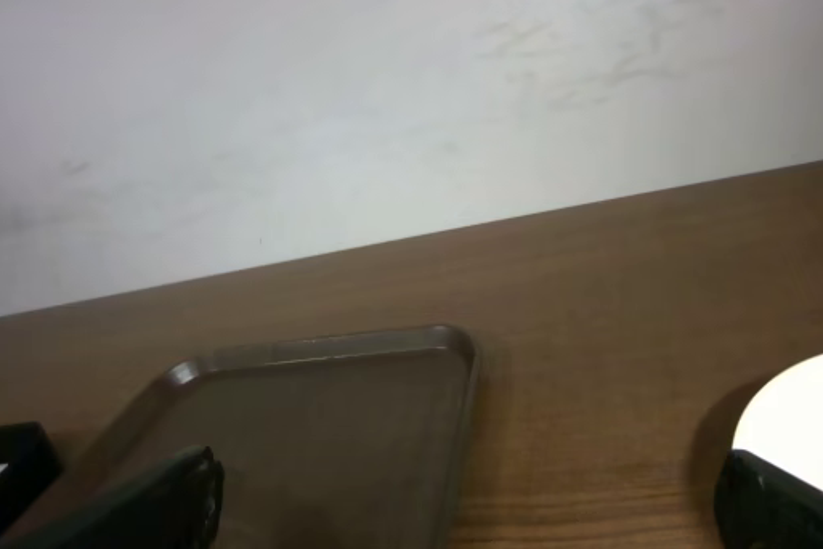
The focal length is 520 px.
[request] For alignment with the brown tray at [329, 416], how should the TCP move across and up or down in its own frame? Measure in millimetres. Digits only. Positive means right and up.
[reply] (-102, -177)
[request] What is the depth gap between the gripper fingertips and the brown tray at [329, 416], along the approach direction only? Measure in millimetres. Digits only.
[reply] 235
